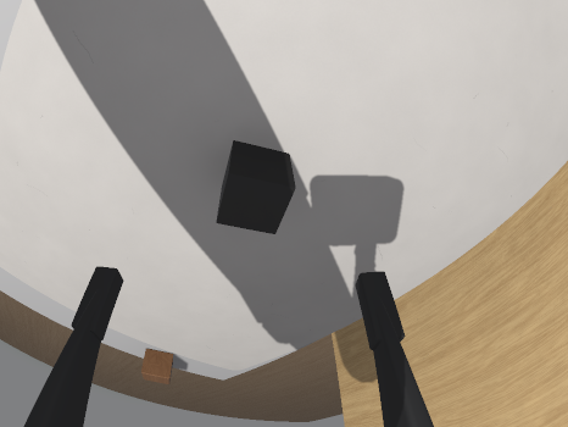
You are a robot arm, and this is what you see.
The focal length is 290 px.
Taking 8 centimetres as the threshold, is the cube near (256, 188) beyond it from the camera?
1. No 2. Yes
2.
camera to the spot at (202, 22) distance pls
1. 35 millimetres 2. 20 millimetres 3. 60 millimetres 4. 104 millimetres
4.
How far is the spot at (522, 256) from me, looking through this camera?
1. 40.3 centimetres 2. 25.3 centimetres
1.
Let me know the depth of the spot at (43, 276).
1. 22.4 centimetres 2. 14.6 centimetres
1.
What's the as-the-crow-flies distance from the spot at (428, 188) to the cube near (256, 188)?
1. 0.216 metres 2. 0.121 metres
2.
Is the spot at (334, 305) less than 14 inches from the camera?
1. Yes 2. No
1.
